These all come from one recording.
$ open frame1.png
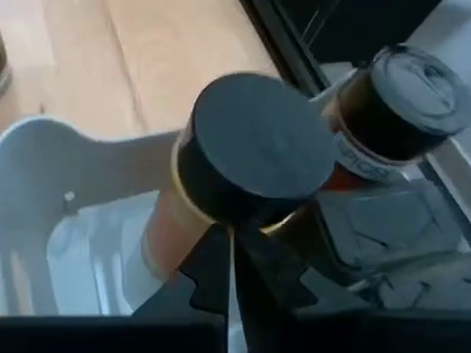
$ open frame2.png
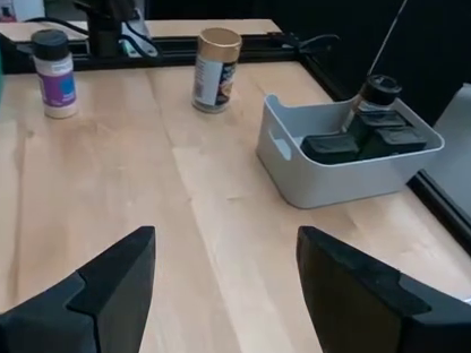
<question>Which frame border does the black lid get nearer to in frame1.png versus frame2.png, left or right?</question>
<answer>right</answer>
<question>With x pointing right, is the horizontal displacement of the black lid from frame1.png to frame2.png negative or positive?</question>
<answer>negative</answer>
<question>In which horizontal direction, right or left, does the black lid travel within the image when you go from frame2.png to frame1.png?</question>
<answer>right</answer>
